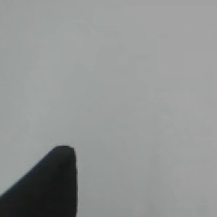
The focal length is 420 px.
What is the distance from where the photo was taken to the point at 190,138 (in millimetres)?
394

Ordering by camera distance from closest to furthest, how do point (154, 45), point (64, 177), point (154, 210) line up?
point (64, 177) < point (154, 210) < point (154, 45)

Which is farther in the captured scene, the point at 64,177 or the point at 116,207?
the point at 116,207

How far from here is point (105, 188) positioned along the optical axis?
381 millimetres

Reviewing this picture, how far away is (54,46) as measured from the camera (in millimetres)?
476

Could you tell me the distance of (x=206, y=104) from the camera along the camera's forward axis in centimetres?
41.2

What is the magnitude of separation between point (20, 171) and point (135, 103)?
0.404 ft

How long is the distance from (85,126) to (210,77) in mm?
137

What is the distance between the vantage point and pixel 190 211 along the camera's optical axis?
0.360 meters

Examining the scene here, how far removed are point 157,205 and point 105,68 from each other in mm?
157

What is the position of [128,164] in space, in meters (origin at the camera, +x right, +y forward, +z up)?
(0.018, 0.390, -0.050)

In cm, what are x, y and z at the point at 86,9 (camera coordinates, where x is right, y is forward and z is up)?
(-2.6, 50.1, 11.8)

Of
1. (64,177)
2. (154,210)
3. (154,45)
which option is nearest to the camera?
(64,177)

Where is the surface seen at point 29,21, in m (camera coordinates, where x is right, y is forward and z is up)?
(-0.092, 0.502, 0.102)

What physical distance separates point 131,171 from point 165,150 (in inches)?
1.45

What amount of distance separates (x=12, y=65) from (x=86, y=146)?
133 millimetres

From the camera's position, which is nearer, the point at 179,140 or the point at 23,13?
the point at 179,140

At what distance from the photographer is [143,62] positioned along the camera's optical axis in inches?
17.70

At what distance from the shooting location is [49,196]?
9.8 centimetres

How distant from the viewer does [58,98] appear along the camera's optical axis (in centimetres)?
43.8

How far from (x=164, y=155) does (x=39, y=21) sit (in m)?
0.226

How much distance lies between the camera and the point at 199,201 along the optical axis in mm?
363

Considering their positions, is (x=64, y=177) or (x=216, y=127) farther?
(x=216, y=127)
